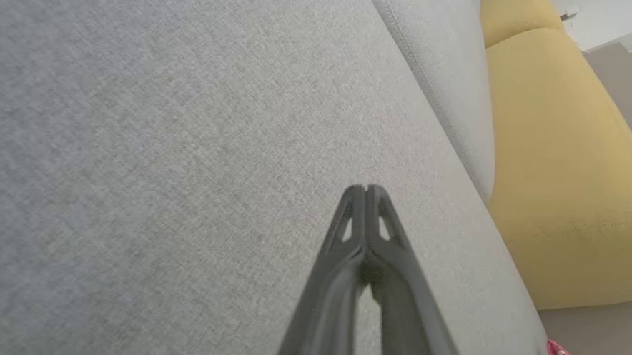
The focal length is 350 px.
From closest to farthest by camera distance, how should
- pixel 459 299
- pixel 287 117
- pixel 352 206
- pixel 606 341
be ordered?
pixel 352 206 < pixel 287 117 < pixel 459 299 < pixel 606 341

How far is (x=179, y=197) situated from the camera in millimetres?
147

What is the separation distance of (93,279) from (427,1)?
2.322 ft

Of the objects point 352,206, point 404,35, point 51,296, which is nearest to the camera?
point 352,206

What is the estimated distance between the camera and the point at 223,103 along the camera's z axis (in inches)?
6.75

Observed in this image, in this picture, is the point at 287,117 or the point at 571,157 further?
the point at 571,157

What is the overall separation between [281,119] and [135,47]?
75 mm

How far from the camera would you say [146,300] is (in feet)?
0.43

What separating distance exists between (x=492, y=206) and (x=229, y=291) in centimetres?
80.4

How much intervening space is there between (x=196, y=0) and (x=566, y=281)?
897 millimetres

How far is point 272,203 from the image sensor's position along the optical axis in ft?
0.58

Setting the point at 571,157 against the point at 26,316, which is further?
the point at 571,157

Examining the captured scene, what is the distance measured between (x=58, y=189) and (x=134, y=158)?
26 mm

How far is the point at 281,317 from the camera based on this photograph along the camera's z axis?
16.9cm

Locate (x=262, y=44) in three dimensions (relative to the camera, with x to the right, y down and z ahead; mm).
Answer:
(-30, -76, 201)

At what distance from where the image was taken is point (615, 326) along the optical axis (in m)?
0.73

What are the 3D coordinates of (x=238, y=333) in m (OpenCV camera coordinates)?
(-0.032, 0.065, 0.153)

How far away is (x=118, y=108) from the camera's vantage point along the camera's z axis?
13.7 centimetres

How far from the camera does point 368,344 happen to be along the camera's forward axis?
20.3 cm

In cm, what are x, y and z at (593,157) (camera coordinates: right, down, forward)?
(65.1, -4.6, 73.2)

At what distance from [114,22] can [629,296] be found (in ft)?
3.40

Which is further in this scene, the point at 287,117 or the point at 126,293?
the point at 287,117

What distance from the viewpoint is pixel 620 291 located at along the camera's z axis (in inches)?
27.59
